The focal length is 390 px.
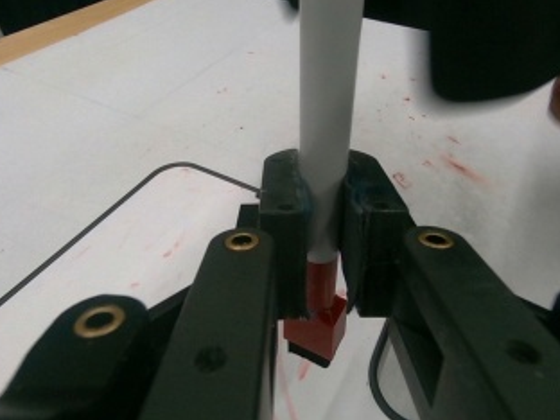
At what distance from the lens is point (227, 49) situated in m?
0.38

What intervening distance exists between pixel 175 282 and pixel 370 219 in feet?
0.44

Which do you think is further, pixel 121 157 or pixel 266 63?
pixel 266 63

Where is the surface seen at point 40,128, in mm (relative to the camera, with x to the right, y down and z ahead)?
(-169, -58, 281)

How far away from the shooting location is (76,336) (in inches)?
2.26

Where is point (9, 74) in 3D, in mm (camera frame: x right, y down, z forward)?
(-226, -114, 333)

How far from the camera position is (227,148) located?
0.27m

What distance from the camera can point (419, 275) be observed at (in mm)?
65

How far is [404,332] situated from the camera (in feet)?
0.26

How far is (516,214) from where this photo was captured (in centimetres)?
22.8

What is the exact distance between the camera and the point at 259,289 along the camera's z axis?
2.43 inches

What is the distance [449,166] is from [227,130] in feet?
0.52

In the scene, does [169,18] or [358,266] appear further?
[169,18]

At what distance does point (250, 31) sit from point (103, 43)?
0.474 feet

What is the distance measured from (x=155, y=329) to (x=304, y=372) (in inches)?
4.21

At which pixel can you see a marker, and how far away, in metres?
(327, 128), 0.083 metres

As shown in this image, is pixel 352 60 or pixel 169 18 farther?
pixel 169 18

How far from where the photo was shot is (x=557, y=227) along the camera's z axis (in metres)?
0.22
